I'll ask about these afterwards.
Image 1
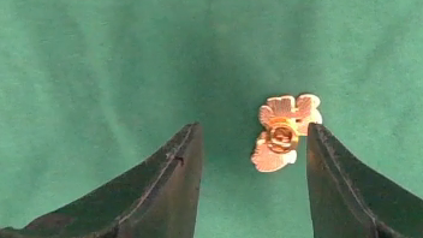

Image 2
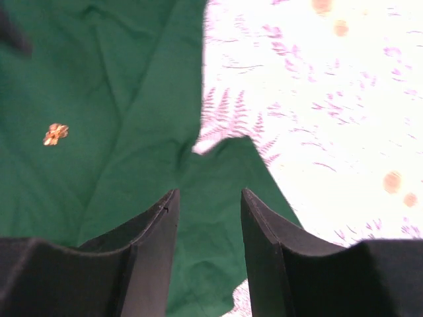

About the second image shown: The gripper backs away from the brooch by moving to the right.
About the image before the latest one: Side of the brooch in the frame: right.
